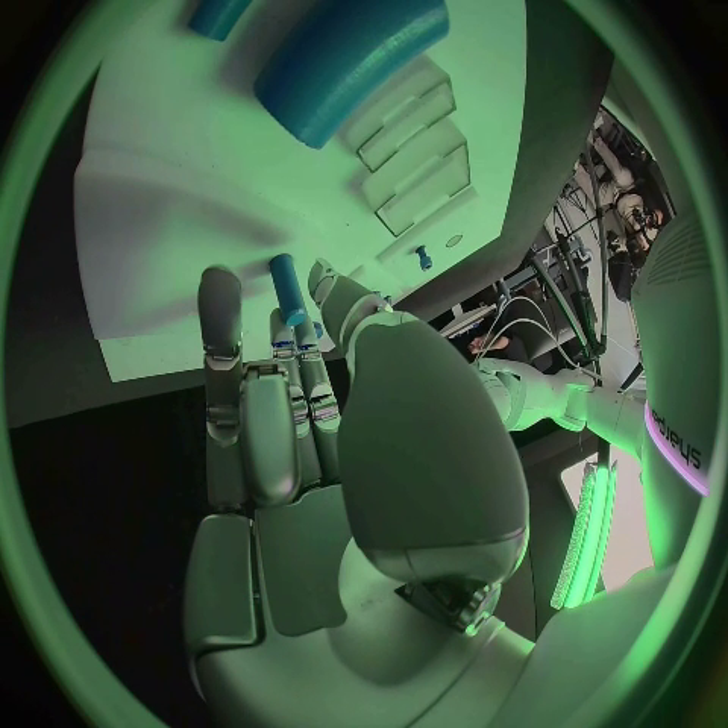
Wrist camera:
<question>Is the surface at (478, 273) or is the surface at (203, 217) the farther one from the camera?
(A) the surface at (203, 217) (B) the surface at (478, 273)</question>
<answer>(B)</answer>
<question>So which is further, the surface at (469, 270) or the surface at (473, 167)?
(A) the surface at (469, 270) (B) the surface at (473, 167)</question>
<answer>(A)</answer>
<question>how far is it the surface at (469, 270) to the surface at (478, 273)
(A) 1.1in (B) 1.8in (C) 4.8in (D) 2.9in</question>
<answer>(D)</answer>
<question>which is deeper the surface at (536, 346) or the surface at (401, 270)
(A) the surface at (536, 346) (B) the surface at (401, 270)</question>
<answer>(A)</answer>
<question>what depth is the surface at (257, 200) at
(A) 3.6in (B) 6.5in</question>
<answer>(A)</answer>
